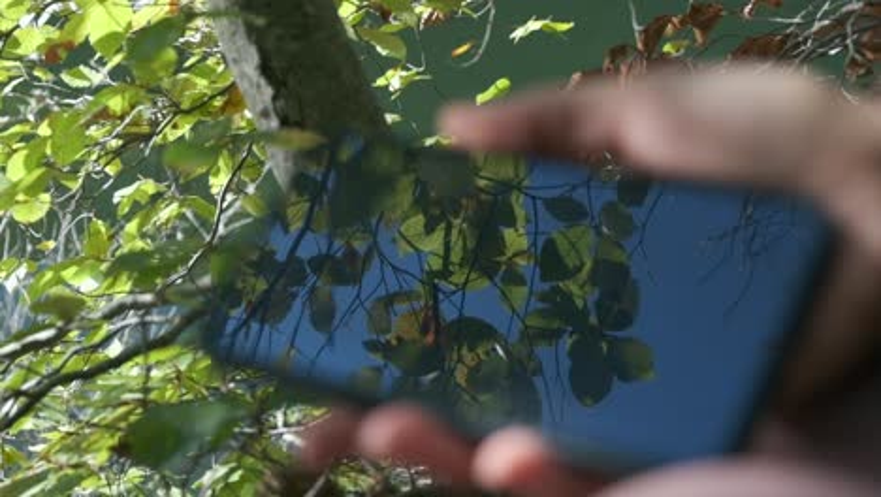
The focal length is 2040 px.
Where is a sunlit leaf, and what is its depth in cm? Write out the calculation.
Pixel: (179, 432)
Edges: (117, 452), (247, 409)
Size in the image = √((247 − 117)² + (452 − 409)²) = 137 px
True size ≈ 5.6 cm
Distance = focal length × true size ÷ size in the image = 2040 × 5.6 ÷ 137 = 83.4 cm
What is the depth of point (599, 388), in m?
0.801
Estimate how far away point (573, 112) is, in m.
0.652
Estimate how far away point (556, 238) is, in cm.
87.4
